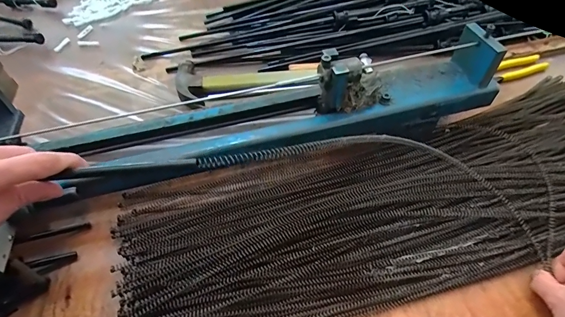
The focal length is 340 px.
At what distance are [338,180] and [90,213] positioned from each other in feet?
1.14

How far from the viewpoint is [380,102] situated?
1.520ft

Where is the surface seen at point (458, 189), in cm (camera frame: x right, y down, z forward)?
(23.5, 4.1, 45.0)

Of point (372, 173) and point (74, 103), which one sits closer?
point (372, 173)

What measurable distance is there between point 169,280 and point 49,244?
7.22 inches

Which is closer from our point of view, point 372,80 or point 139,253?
point 139,253

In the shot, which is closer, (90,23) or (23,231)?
(23,231)

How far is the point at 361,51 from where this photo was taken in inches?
25.37

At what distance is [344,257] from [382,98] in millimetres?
219

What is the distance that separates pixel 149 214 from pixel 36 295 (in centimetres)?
15.2

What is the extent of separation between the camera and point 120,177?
407 mm

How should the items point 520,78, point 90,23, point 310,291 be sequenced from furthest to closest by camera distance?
point 90,23, point 520,78, point 310,291

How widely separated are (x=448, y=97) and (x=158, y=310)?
452 mm

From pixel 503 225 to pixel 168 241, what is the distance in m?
0.42

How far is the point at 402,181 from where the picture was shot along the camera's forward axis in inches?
18.22

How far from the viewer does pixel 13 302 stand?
0.39 metres

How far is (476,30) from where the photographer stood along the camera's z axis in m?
0.46

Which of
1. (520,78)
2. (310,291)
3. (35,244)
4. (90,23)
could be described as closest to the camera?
(310,291)

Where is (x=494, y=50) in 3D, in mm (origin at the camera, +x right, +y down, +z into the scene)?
(275, -140, 436)

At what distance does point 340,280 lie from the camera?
0.39 m

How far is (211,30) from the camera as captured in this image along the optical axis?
2.357 ft

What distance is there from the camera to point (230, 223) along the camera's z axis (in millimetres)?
425

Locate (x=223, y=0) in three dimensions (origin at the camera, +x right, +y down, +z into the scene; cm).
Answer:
(-14.4, -38.4, 81.8)
